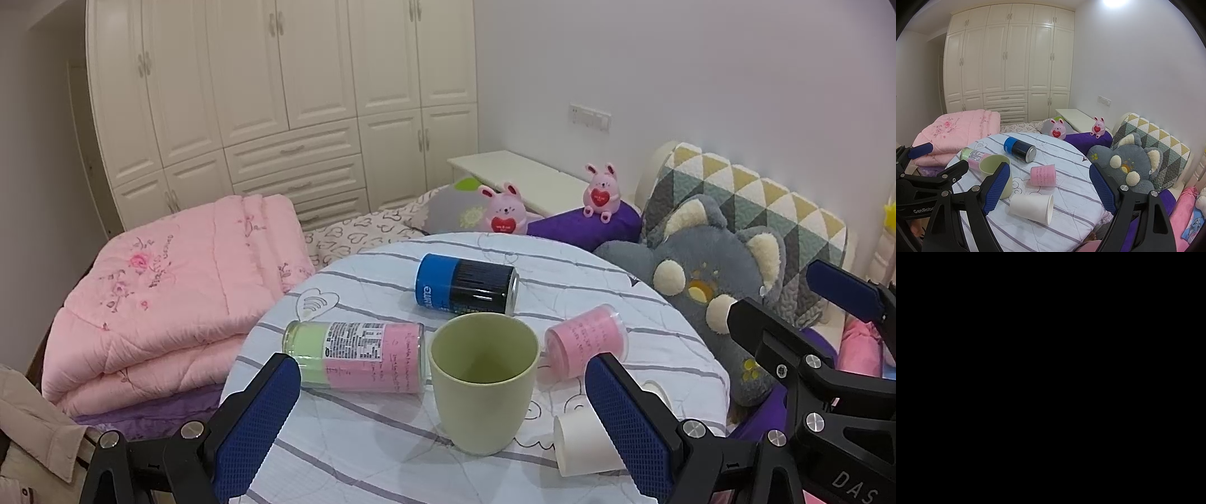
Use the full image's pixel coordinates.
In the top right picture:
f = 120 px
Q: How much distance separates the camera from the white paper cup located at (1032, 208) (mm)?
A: 201 mm.
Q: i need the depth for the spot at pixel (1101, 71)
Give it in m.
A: 1.259 m.
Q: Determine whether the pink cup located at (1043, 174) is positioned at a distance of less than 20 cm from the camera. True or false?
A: False.
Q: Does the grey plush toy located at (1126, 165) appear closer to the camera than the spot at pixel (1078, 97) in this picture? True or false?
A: True.
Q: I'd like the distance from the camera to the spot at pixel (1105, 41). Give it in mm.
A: 1033 mm.
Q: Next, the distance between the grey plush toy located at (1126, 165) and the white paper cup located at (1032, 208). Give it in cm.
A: 67.6 cm.
